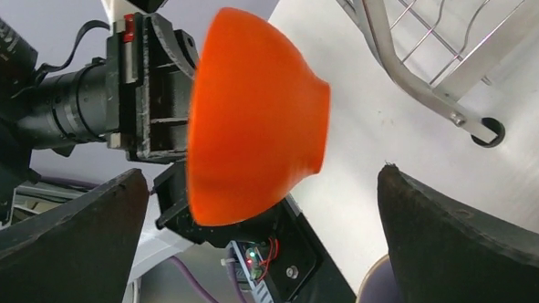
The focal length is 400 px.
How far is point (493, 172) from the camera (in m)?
0.30
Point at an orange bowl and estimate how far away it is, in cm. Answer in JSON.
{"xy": [260, 96], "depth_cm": 16.2}
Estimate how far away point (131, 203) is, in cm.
12.9
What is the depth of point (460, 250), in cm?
8.6
